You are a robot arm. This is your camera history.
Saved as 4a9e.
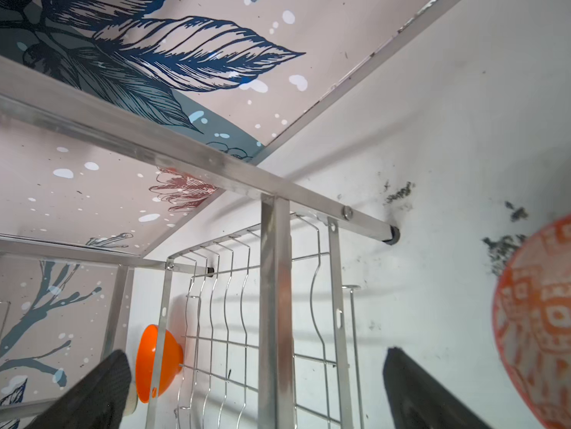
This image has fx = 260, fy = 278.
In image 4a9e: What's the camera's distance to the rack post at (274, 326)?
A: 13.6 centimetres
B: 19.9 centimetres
A
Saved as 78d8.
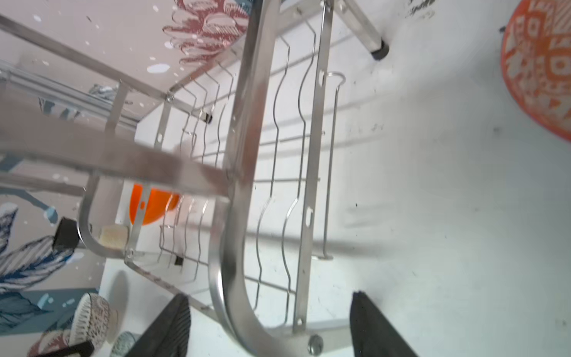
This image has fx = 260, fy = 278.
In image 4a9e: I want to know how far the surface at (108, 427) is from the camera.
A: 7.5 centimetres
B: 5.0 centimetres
A
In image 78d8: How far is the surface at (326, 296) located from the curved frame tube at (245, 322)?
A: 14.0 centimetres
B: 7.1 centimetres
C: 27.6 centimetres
A
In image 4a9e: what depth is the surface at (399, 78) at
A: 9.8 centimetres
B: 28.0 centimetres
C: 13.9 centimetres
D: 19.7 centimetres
B
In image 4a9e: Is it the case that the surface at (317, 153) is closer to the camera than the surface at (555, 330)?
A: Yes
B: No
B
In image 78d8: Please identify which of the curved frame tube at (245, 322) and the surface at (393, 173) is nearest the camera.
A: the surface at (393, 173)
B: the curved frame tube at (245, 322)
B
